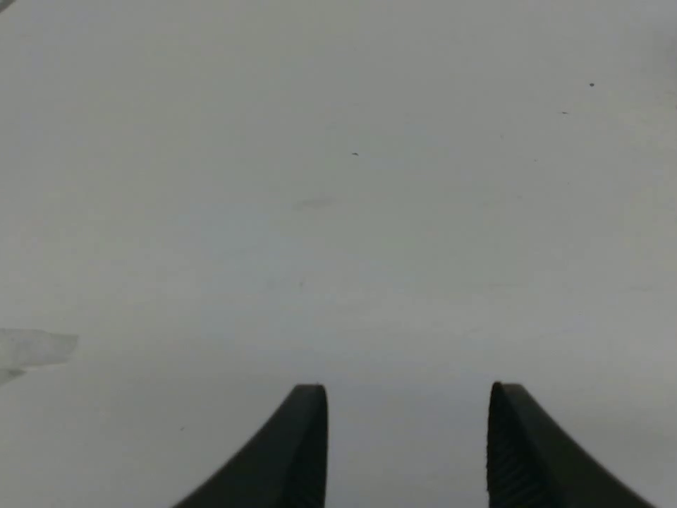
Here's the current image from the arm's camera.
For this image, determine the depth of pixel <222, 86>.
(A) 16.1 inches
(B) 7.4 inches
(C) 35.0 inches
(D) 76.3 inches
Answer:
(A) 16.1 inches
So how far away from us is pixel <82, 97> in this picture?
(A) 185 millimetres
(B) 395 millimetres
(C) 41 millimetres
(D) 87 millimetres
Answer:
(B) 395 millimetres
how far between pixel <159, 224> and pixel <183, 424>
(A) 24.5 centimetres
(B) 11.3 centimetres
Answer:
(B) 11.3 centimetres
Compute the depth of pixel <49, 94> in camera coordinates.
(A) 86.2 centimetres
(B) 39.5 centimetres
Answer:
(B) 39.5 centimetres
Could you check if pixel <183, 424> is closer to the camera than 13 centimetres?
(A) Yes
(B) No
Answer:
(B) No
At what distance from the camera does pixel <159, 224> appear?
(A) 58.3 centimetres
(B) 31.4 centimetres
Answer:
(B) 31.4 centimetres
